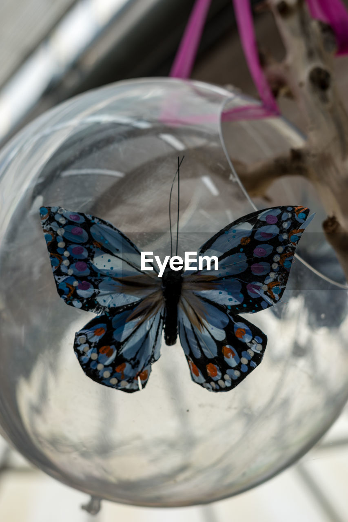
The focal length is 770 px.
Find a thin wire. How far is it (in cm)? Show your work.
Pixel: (170, 217)
Edge pixels: (170, 256), (178, 156)
Size in pixels = sqrt((178 - 170)^2 + (256 - 156)^2) = 100 px
Physical size ≈ 3.1 cm
Depth = focal length * physical size / size in pixels = 770 * 3.1 / 100 = 23.9 cm
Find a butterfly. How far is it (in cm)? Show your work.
Pixel: (171, 296)
Edge pixels: (65, 300), (284, 287)
Size in pixels = sqrt((284 - 65)^2 + (300 - 287)^2) = 219 px
Physical size ≈ 6.7 cm
Depth = focal length * physical size / size in pixels = 770 * 6.7 / 219 = 23.6 cm
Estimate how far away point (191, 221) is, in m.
0.248
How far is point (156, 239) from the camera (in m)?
0.242
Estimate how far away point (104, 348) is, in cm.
23.8
